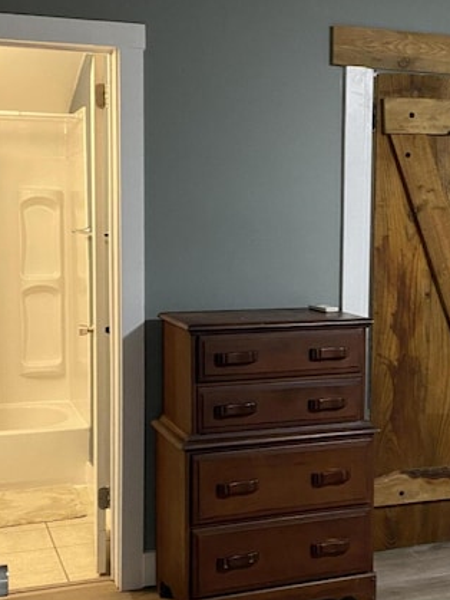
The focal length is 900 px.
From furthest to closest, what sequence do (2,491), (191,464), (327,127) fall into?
1. (2,491)
2. (327,127)
3. (191,464)

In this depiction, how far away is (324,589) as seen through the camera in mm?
3091

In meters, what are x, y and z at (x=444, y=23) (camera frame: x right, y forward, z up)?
(0.88, 3.57, 1.10)

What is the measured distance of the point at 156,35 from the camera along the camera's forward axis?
325 centimetres

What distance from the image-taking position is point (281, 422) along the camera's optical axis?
120 inches

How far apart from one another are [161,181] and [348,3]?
39.7 inches

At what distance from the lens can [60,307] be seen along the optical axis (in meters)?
5.61

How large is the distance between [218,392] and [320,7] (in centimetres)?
153

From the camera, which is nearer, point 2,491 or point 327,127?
point 327,127

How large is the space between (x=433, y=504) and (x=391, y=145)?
1.52m

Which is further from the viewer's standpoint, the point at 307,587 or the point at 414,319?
the point at 414,319

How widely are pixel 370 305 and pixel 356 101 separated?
0.80 metres

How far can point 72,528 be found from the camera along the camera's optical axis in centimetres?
410

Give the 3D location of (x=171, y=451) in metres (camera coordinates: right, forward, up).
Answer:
(-0.18, 3.10, -0.52)

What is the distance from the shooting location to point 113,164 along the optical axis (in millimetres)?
3282

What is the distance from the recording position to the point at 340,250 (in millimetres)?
3520

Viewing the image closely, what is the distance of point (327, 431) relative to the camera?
3.08 meters

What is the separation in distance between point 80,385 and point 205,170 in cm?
235

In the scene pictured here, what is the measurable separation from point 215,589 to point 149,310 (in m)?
1.01

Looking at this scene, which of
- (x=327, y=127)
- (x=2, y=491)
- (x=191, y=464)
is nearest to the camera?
(x=191, y=464)

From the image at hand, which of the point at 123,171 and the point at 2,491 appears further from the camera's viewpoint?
the point at 2,491

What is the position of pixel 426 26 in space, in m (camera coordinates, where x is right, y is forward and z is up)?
(0.80, 3.55, 1.08)

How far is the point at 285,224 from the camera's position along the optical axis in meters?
3.45
